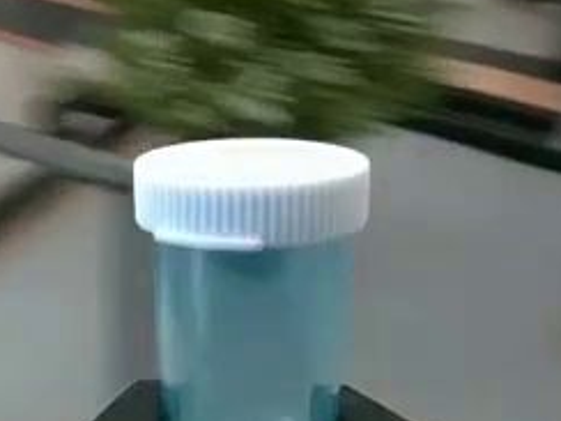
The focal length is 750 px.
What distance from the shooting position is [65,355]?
13.77 inches

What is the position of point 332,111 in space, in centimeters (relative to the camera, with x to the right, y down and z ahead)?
(2.0, -4.1, 32.5)

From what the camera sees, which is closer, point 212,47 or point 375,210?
point 212,47

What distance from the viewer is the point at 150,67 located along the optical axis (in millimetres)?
319

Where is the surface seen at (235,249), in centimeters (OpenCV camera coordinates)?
(-0.5, 0.4, 8.1)

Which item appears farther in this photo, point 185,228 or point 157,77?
point 157,77

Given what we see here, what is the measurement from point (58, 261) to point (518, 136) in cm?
34.6

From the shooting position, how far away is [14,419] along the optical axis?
1.024 feet

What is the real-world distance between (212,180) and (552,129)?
548 millimetres

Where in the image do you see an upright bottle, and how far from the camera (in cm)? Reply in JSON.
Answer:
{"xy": [244, 417], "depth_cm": 8.7}

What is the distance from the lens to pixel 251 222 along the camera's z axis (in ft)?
0.261

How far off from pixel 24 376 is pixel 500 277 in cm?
27.4

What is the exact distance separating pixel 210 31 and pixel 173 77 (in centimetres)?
2.4

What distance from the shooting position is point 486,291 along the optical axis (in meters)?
0.435

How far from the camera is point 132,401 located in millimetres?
94

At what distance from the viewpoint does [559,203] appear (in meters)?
0.526

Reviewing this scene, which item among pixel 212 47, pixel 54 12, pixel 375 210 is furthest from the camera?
pixel 54 12

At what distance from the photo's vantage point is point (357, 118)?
0.335 meters
